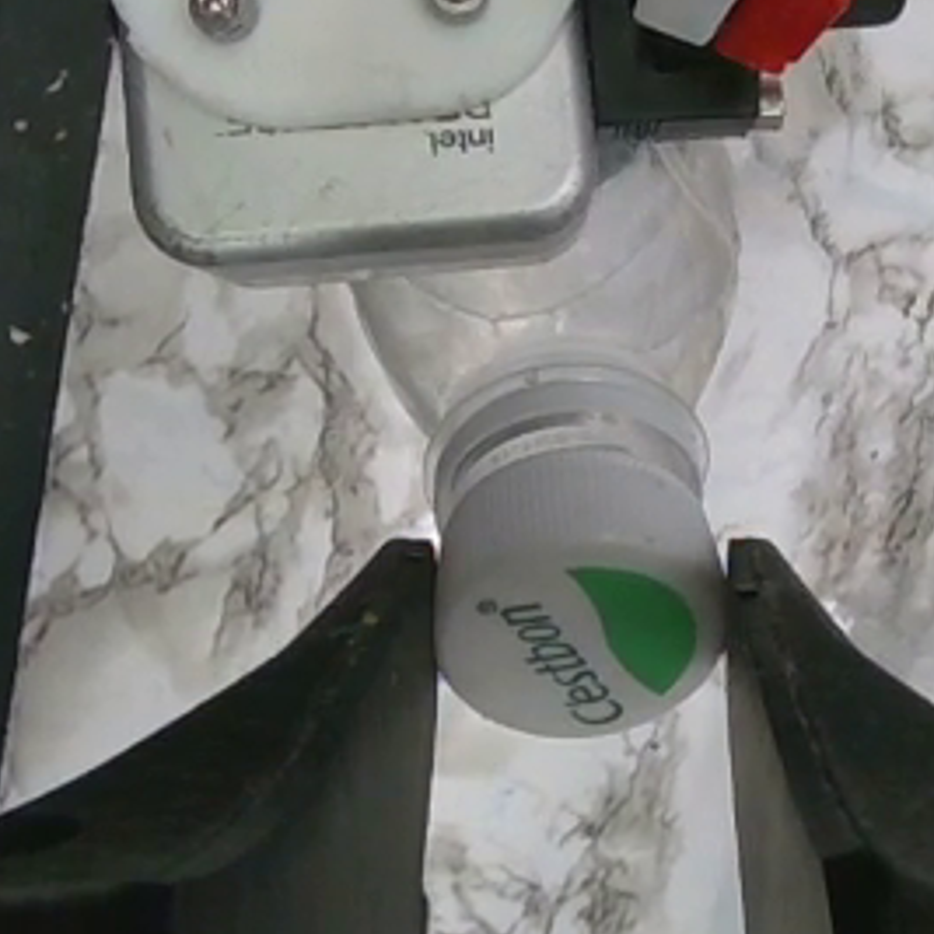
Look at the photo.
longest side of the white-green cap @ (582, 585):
40 millimeters
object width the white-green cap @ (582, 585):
28 millimeters
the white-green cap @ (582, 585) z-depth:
139 millimeters
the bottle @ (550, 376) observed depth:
154 millimeters
